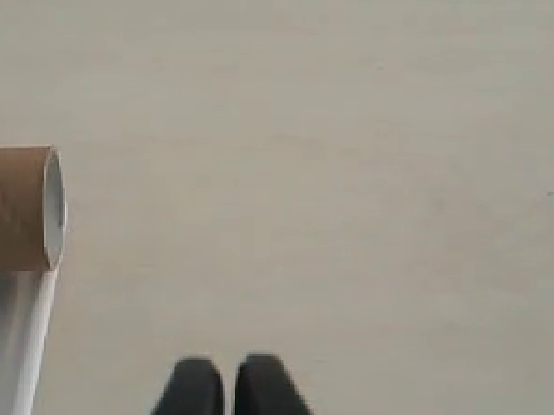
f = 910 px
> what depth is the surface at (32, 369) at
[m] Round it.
0.34 metres
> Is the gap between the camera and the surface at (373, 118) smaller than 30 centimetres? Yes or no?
no
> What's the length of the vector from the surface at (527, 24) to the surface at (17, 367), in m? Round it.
0.41 metres
